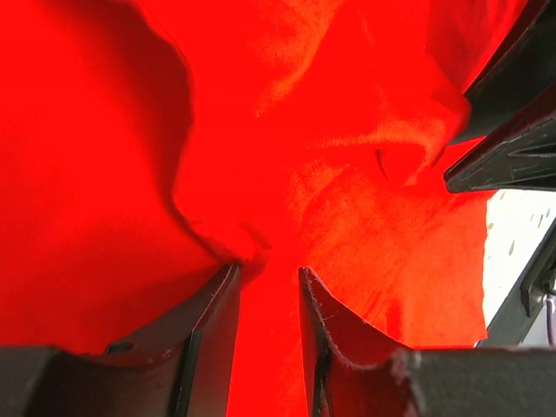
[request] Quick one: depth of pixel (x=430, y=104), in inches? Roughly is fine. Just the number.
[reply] 7
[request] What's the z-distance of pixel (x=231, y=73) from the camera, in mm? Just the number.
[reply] 123
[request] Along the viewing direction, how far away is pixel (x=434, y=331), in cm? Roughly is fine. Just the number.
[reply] 30
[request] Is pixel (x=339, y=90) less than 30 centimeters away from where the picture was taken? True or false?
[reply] true
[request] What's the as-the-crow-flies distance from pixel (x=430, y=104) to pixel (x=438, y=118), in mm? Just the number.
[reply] 8
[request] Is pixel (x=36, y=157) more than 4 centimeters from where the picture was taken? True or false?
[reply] true
